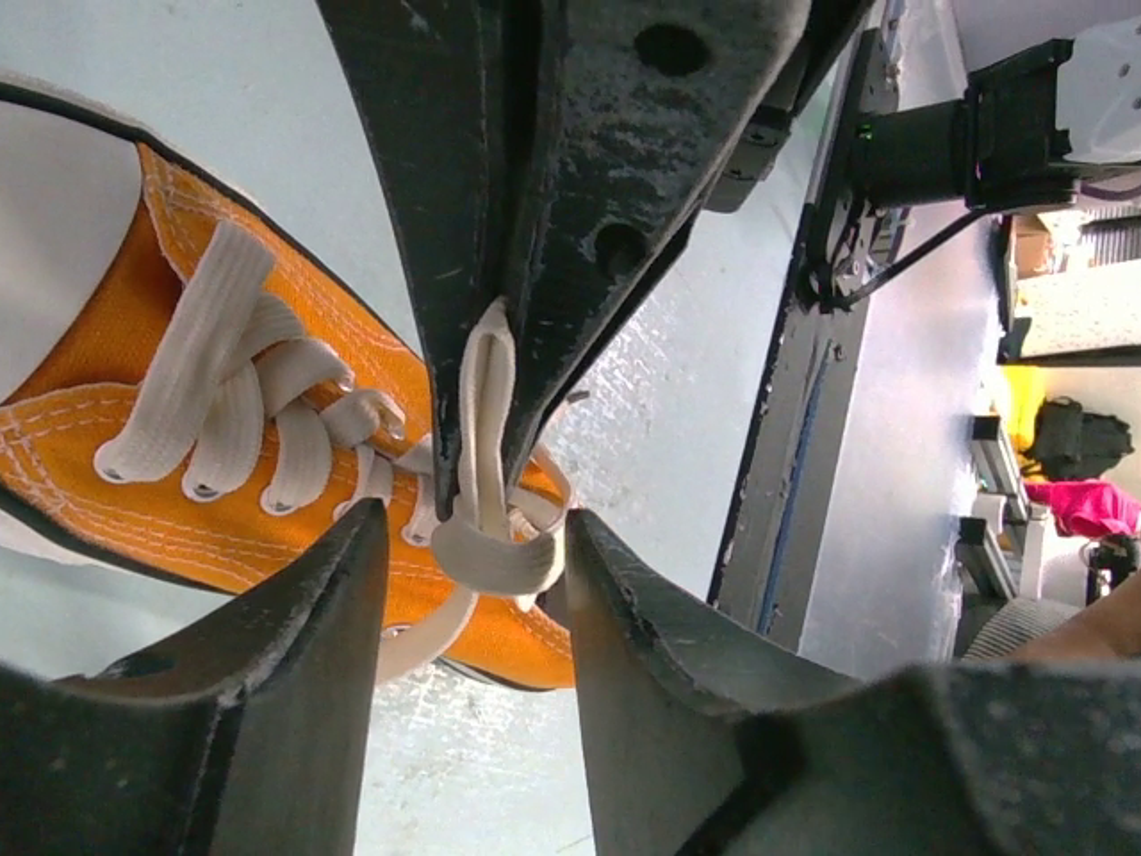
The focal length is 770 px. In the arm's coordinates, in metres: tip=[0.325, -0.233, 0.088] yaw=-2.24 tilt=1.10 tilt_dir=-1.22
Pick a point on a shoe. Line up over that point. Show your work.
Shoe: at (31, 320)
Going straight down, the gripper lands at: (253, 490)
Error right in the image ≈ -0.066 m
Error up in the image ≈ 0.037 m
Image right, in the arm's axes = (cos(yaw), sin(yaw)) = (cos(-2.24), sin(-2.24)) = (-0.620, -0.784)
Image up, in the arm's axes = (-sin(yaw), cos(yaw)) = (0.784, -0.620)
Move = error right × image right + error up × image up = -0.066 × (-0.620, -0.784) + 0.037 × (0.784, -0.620) = (0.070, 0.029) m
Goal = tip + move = (0.325, -0.233) + (0.070, 0.029) = (0.395, -0.204) m
Length of the move = √(0.070² + 0.029²) = 0.076 m
Lined up before moving (within 0.02 m)? 0.076 ≥ 0.02, so no
